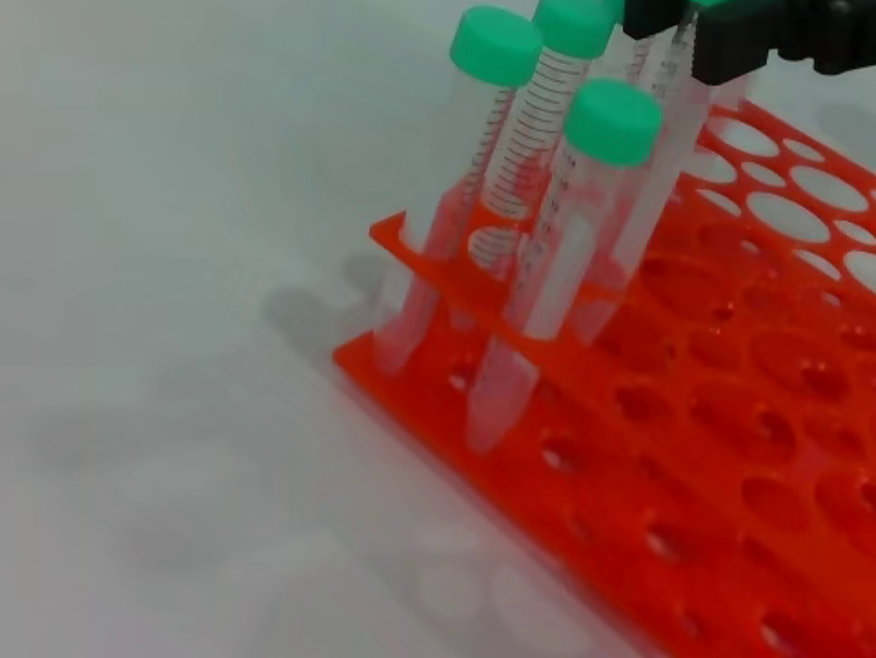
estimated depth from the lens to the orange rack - 264 millimeters.
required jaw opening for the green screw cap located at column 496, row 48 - 20 millimeters.
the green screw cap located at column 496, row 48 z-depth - 253 millimeters.
